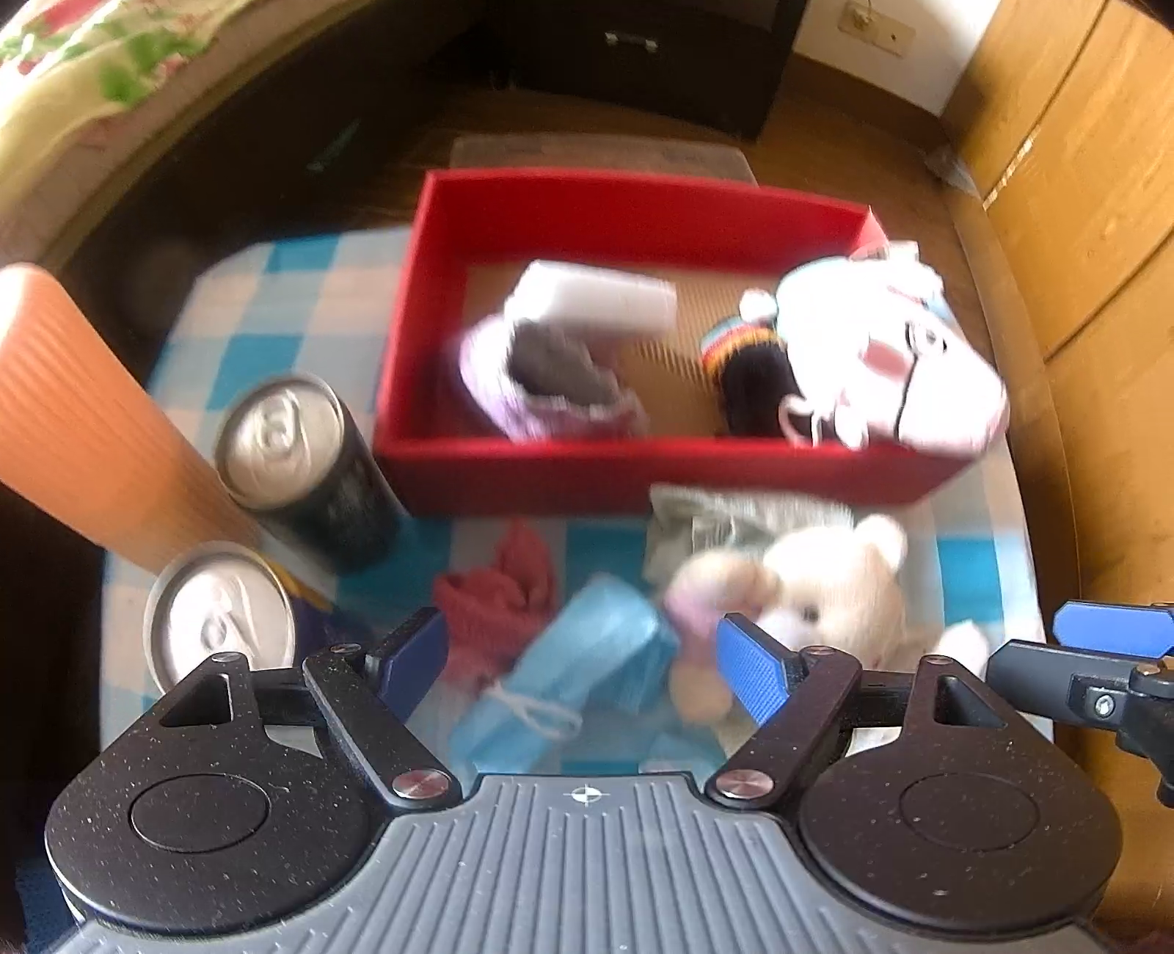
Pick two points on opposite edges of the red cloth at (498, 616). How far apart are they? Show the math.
Physical span ~ 3.9 cm
Endpoints: (463, 570), (524, 650)
Span in pixels = sqrt((524 - 463)**2 + (650 - 570)**2) = 101 px
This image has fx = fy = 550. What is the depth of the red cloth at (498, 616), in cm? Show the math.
Distance from the camera = focal length * physical span / span in pixels = 550 * 3.9 / 101 = 21.2 cm
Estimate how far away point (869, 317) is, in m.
0.198
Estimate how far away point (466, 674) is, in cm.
20.0
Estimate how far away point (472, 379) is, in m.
0.190
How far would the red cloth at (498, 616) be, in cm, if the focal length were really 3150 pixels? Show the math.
Distance from the camera = focal length * physical span / span in pixels = 3150 * 3.9 / 101 = 121.6 cm
